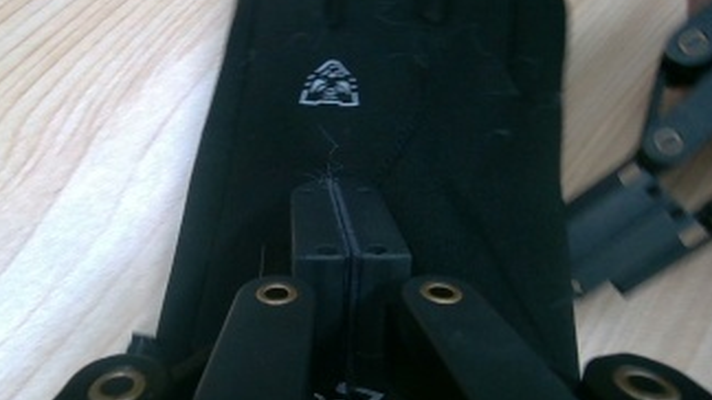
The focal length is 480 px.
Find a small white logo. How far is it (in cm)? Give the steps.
Location: (328, 89)
Opposite edges: (307, 81), (357, 84)
Apparent size = sqrt((357 - 307)^2 + (84 - 81)^2) = 50 px
Real size ≈ 1.4 cm
Distance from the camera = focal length * real size / apparent size = 480 * 1.4 / 50 = 13.4 cm
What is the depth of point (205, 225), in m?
0.121
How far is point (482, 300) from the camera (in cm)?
7.2
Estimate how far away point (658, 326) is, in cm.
14.2
